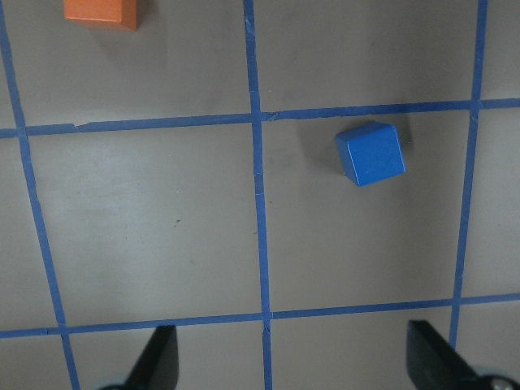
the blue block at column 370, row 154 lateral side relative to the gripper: right
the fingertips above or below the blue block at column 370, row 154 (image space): below
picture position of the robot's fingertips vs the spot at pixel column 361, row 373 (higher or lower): higher
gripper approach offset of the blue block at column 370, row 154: 21.3 centimeters
